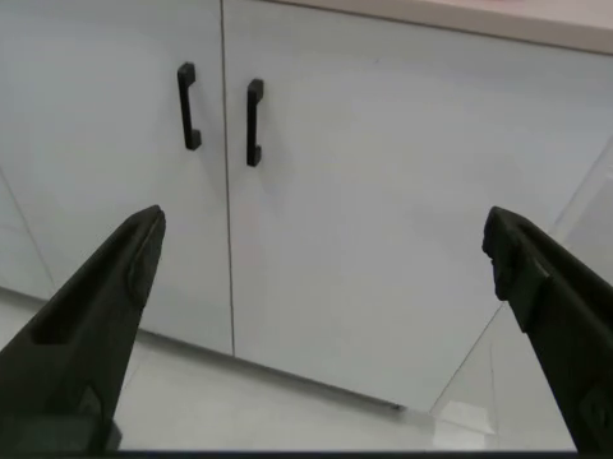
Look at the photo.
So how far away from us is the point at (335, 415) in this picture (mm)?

848 millimetres.

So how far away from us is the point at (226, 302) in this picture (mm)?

704 millimetres.

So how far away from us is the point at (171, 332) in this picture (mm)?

821 millimetres.

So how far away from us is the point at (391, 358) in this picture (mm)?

671 millimetres.

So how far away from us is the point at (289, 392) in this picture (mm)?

875 millimetres.

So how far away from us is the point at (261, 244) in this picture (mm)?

587 millimetres.

